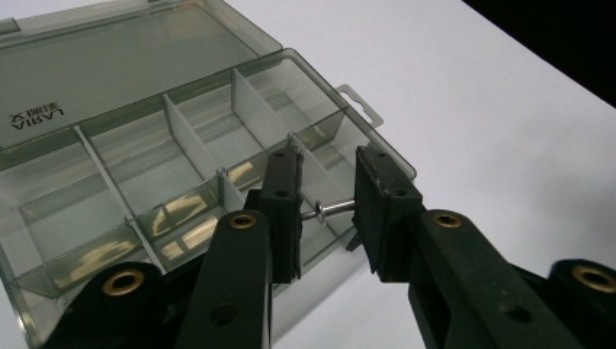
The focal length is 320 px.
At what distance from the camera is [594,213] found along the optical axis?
0.870 feet

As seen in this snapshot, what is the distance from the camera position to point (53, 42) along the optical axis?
236 millimetres

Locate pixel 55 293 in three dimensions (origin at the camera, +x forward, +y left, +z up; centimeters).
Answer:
(14.8, 11.9, -5.6)

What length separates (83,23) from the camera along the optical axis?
0.250 meters

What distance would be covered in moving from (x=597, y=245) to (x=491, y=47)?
23.9 cm

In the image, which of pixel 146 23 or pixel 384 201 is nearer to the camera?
pixel 384 201

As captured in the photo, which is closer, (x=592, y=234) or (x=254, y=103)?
(x=254, y=103)

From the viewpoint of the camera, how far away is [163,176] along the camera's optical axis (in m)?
0.202

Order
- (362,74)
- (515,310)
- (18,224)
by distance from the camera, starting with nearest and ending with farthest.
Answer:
(515,310) < (18,224) < (362,74)

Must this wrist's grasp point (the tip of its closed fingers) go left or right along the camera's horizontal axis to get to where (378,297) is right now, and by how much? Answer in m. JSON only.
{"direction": "right", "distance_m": 0.038}

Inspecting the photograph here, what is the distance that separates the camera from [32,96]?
21.0 cm

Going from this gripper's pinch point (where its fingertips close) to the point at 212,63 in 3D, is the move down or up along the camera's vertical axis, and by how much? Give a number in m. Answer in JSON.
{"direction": "up", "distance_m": 0.086}

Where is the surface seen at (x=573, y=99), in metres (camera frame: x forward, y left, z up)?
(0.346, -0.293, 0.083)

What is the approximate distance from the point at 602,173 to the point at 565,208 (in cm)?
7.3

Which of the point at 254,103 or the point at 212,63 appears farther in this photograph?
the point at 212,63

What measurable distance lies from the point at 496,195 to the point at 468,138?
2.21 inches

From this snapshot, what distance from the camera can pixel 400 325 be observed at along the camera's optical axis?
0.609 feet

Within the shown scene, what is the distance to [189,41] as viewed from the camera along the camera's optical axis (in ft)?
0.867

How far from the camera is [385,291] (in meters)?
0.194

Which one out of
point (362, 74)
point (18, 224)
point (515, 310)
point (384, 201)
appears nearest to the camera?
point (515, 310)

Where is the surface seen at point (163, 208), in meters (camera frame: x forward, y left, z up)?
(0.154, 0.071, -0.017)

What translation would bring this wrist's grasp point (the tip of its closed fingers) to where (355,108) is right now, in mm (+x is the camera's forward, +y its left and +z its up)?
(122, -30, 44)

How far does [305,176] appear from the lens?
19.9 cm

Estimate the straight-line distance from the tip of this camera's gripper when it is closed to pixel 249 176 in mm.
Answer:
92

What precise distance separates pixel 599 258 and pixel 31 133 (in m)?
0.398

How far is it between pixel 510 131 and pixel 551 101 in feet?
0.293

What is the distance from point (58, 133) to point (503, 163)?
31.8cm
